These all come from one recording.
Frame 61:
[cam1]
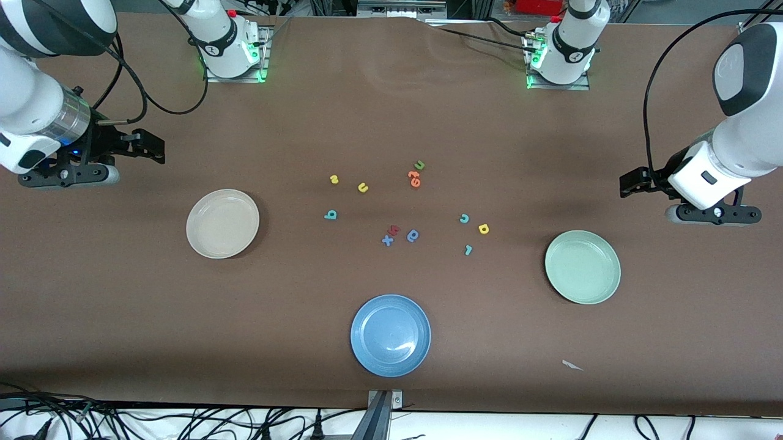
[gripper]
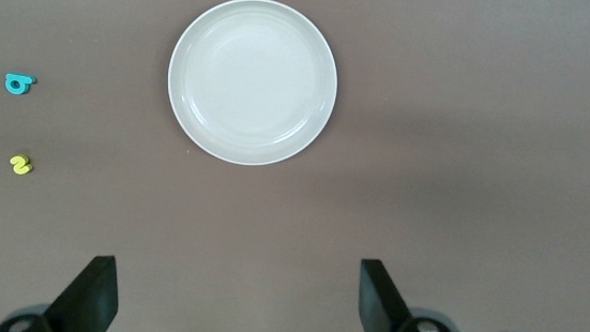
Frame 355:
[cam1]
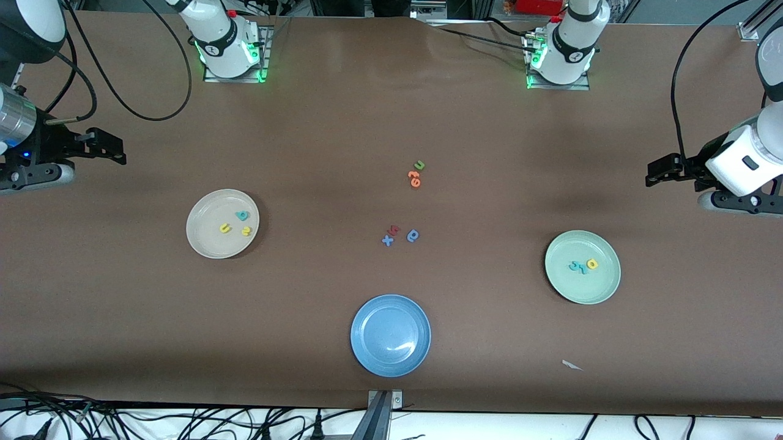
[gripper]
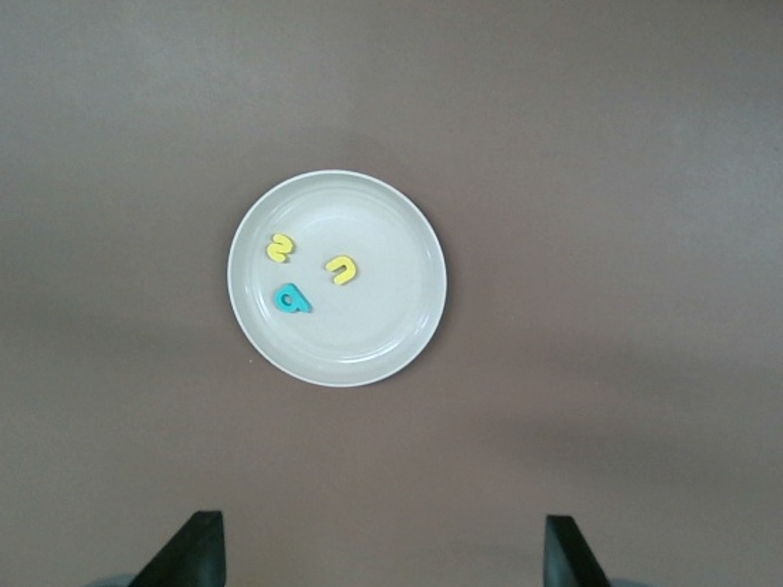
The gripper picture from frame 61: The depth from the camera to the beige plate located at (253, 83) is 51 cm.
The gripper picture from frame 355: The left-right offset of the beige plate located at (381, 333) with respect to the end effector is 3 cm to the left.
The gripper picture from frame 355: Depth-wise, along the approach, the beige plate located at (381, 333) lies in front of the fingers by 37 cm.
